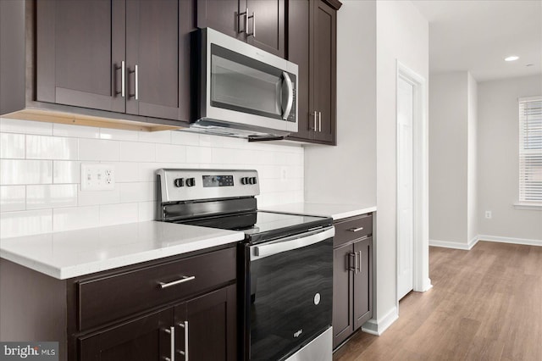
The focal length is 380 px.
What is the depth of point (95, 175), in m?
1.688
